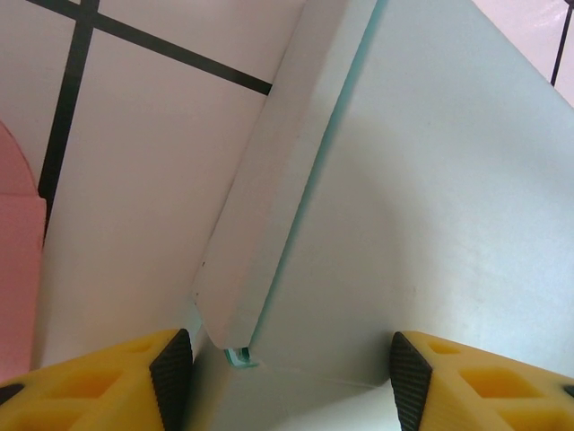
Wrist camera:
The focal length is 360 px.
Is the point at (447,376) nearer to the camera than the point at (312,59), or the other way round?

point at (447,376)

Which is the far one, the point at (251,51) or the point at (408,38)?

point at (251,51)

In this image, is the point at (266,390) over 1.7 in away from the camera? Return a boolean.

true

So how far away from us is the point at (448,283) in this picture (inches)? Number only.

3.9

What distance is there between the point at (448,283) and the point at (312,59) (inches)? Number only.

2.8

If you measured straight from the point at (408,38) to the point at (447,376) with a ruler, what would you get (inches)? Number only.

3.0

